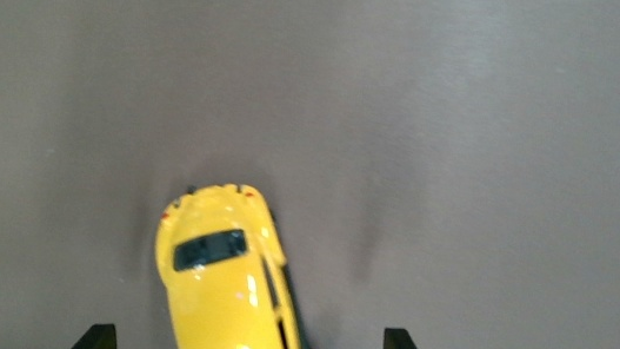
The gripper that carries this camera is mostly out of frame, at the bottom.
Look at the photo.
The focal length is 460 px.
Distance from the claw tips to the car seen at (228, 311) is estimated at 0.6 inches.
